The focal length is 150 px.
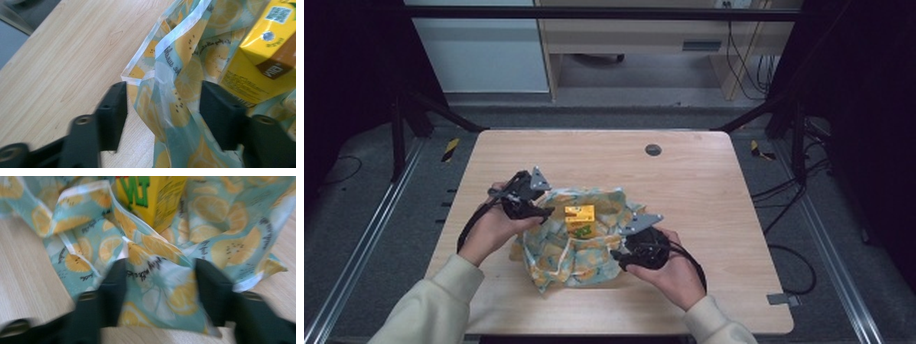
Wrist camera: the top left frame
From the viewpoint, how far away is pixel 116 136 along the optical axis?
0.077 meters

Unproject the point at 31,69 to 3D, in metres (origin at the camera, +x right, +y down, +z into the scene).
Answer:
(-0.227, -0.028, 0.292)

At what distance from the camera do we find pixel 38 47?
304mm

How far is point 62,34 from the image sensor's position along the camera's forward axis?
0.294m

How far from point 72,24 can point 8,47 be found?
1.005 metres

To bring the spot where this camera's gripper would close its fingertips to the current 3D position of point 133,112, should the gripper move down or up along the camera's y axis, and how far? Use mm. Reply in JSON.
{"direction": "down", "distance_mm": 31}

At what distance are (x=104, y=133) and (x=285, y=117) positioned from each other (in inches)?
6.44

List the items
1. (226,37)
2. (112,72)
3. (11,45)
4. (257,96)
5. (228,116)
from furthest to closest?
(11,45), (112,72), (226,37), (257,96), (228,116)

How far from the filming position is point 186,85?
188 mm

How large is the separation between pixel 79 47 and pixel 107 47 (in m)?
0.060

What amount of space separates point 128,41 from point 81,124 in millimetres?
197

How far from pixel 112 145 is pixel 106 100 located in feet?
0.075

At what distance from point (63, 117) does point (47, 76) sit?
8.8 cm

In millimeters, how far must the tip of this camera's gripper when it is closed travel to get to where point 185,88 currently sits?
82

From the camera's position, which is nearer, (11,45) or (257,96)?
(257,96)

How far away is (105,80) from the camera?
0.236m

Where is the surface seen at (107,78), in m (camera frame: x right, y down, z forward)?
(-0.063, -0.008, 0.235)

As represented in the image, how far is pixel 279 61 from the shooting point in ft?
0.266

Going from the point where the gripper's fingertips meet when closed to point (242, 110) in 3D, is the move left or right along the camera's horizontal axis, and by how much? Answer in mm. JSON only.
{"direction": "right", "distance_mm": 33}

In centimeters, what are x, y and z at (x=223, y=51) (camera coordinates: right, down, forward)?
(9.6, -4.1, 19.2)

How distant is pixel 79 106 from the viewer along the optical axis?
23.7 centimetres

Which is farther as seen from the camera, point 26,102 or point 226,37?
point 26,102

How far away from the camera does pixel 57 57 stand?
0.918ft

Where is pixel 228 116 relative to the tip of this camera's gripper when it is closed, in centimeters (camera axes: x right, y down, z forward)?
(2.8, 0.7, -4.2)

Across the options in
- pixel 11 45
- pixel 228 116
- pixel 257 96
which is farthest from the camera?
pixel 11 45

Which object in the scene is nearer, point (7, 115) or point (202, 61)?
point (202, 61)

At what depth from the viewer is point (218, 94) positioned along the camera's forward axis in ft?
0.277
